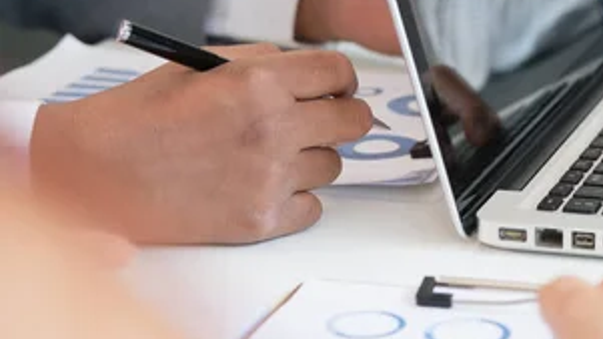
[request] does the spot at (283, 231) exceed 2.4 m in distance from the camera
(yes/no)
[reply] No.
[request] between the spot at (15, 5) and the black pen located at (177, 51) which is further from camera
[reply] The spot at (15, 5).
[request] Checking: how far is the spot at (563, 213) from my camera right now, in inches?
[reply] 41.9 in.
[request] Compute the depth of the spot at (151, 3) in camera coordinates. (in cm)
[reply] 138.3 cm.
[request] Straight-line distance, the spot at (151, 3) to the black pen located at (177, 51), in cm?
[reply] 34.4 cm.
